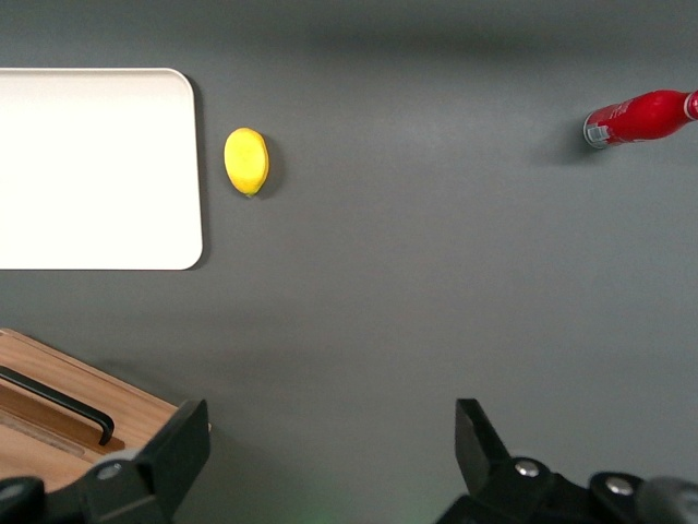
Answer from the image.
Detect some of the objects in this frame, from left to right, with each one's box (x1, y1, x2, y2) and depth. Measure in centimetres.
white tray: [0, 69, 202, 270], 57.9 cm
wooden box: [0, 329, 177, 491], 47.3 cm
yellow lemon: [224, 128, 269, 196], 54.1 cm
red bottle: [583, 90, 698, 148], 43.3 cm

